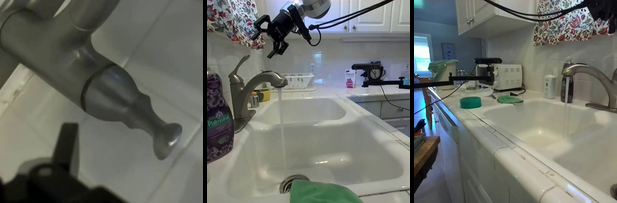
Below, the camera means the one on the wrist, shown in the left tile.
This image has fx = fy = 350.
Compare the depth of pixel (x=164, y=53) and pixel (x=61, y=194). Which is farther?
Pixel (x=164, y=53) is deeper.
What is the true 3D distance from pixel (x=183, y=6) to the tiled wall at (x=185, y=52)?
Just about 0.056 m.
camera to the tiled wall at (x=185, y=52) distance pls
Estimated at 0.360 m.
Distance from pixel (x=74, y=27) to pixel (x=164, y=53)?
Estimated: 0.133 m.
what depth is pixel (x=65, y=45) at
0.302 m, roughly.
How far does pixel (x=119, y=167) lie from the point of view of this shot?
Its depth is about 0.355 m.
